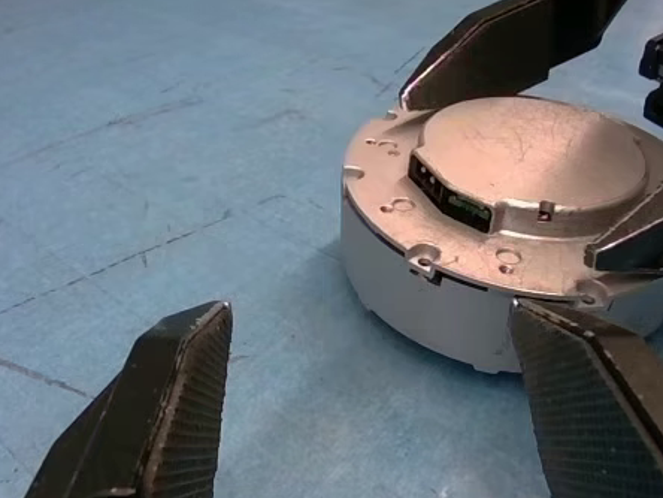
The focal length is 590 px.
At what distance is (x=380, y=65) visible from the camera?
31.1 centimetres

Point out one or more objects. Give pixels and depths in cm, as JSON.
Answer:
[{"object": "motor housing", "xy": [502, 292], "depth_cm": 12.3}]

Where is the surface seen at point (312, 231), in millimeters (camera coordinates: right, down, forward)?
(-6, -6, 196)

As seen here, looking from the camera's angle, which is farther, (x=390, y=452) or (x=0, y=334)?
(x=0, y=334)

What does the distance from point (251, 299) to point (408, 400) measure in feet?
0.18

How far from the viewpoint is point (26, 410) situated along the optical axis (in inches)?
5.48

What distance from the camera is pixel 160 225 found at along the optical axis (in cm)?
19.8

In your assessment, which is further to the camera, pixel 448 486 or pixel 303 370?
pixel 303 370

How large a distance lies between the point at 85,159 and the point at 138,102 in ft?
0.18

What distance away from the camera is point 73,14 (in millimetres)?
376

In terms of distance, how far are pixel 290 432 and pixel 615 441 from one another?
3.17 inches

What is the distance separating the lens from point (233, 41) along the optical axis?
0.34m

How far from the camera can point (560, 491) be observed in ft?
0.30

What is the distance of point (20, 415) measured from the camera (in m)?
0.14

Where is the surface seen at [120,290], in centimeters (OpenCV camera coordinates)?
(-6.3, 1.3, 17.3)

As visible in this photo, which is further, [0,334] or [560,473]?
[0,334]

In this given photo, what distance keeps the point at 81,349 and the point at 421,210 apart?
0.10m

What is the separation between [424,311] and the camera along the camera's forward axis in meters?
0.14
